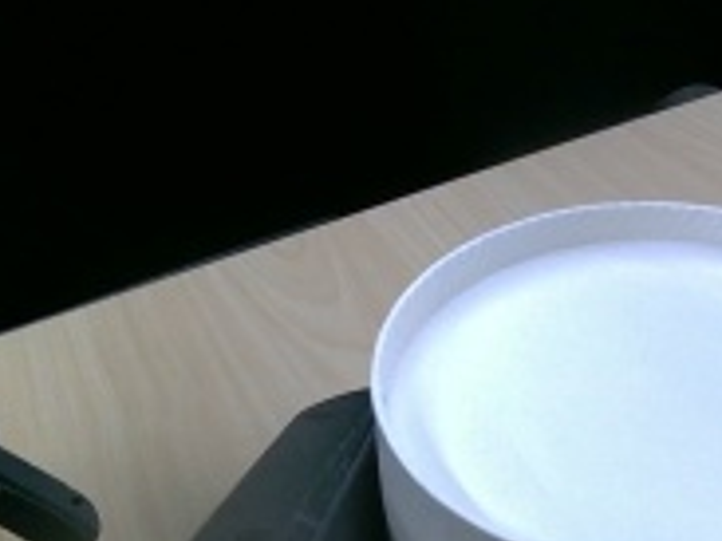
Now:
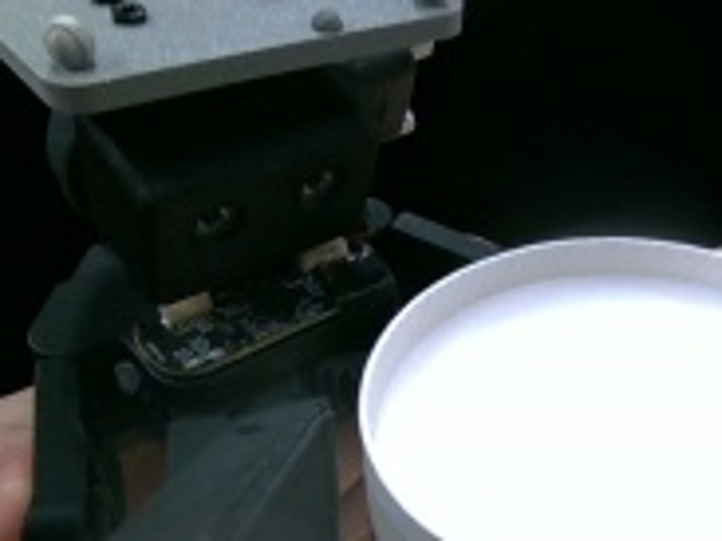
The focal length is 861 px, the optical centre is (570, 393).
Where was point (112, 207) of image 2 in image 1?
moved
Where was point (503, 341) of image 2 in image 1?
moved
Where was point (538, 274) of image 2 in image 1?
moved
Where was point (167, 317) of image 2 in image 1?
out of view
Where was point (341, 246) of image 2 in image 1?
out of view
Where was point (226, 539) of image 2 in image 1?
on the gripper
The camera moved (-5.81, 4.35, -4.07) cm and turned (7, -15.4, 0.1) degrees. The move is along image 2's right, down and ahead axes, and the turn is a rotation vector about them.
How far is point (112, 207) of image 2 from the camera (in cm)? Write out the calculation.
In image 1: it moved, so can't triangulate
Estimated depth ≈ 12.4 cm
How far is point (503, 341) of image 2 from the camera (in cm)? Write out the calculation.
In image 1: it moved, so can't triangulate
Estimated depth ≈ 7.7 cm
